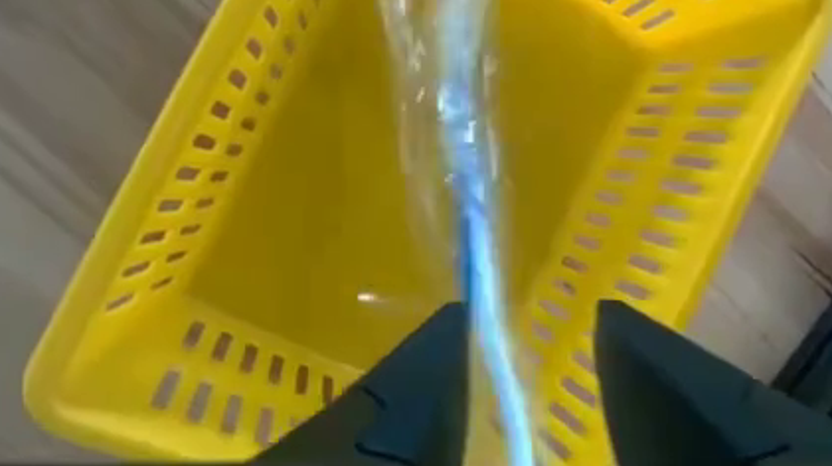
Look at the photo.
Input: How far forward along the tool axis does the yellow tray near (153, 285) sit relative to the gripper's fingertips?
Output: Along where the gripper points, the separation between its tips and the yellow tray near (153, 285) is 0.9 inches.
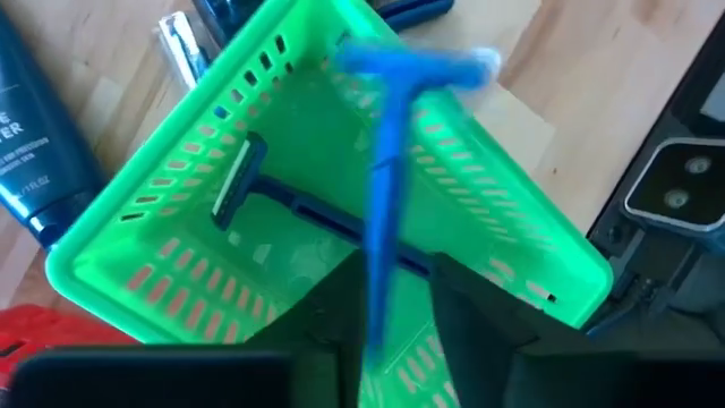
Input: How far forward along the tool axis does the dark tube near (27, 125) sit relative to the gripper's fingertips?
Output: Along where the gripper points, the separation between its tips and the dark tube near (27, 125) is 1.1 inches.
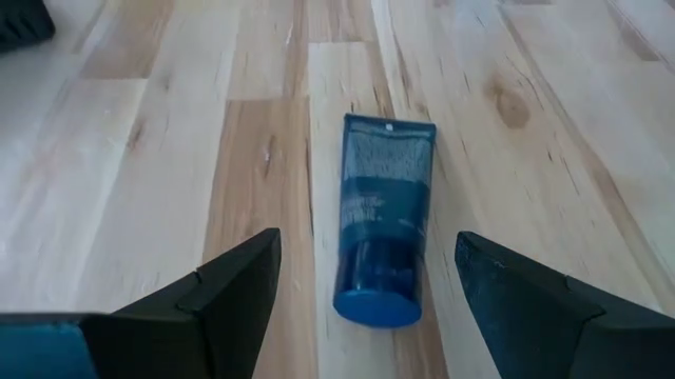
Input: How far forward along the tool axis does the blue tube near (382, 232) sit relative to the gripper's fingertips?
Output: Along where the gripper points, the separation between its tips and the blue tube near (382, 232) is 0.3 inches.
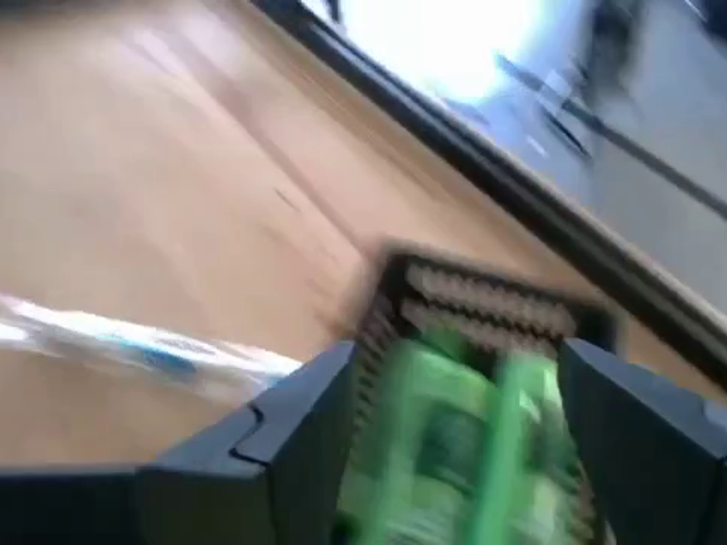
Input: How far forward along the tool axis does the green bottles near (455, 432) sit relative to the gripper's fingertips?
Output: Along where the gripper points, the separation between its tips and the green bottles near (455, 432) is 2.1 inches.
